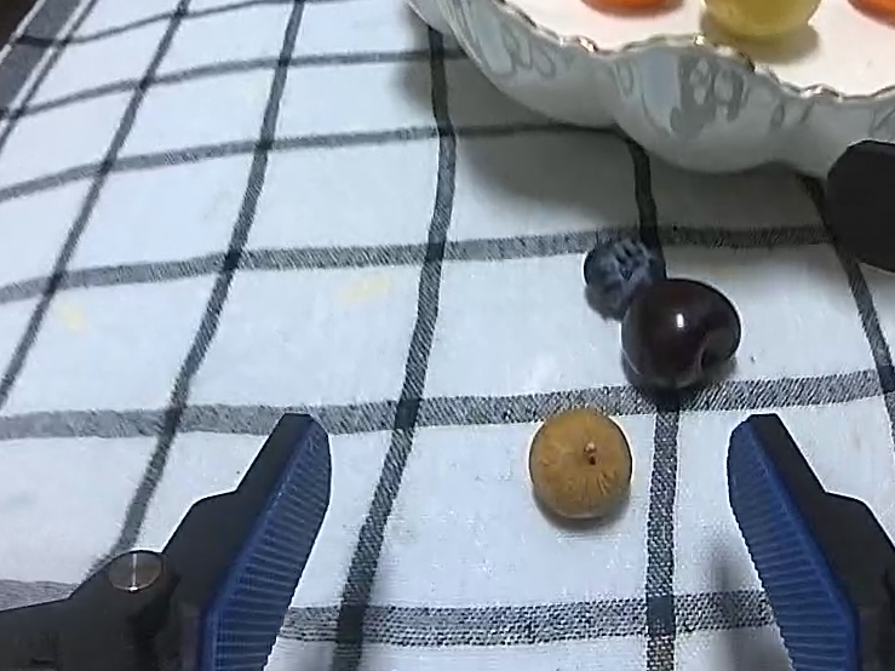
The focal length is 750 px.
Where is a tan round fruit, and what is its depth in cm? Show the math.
Location: (579, 464)
Edge pixels: (527, 468), (632, 468)
Size in the image = 632 - 527 = 105 px
Actual size: about 2.1 cm
Depth = focal length * actual size / size in the image = 750 * 2.1 / 105 = 15.0 cm
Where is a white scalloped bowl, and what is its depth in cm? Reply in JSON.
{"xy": [706, 126], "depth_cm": 17.6}
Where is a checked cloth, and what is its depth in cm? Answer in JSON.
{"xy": [247, 162], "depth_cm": 23.4}
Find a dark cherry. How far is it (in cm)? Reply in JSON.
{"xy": [681, 337], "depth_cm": 16.4}
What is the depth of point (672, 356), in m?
0.164
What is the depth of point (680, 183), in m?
0.228
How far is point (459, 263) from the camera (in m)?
0.206
